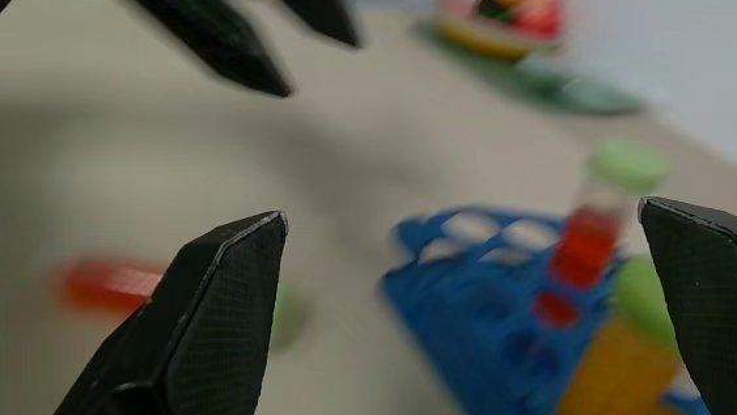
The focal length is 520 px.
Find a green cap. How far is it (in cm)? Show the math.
Pixel: (626, 162)
Edge pixels: (595, 150), (662, 179)
Size in the image = √((662 − 595)² + (179 − 150)²) = 73 px
Real size ≈ 3.4 cm
Distance = focal length × real size / size in the image = 520 × 3.4 / 73 = 24.2 cm
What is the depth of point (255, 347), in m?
0.083
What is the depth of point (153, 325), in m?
0.061
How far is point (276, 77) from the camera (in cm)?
19.9
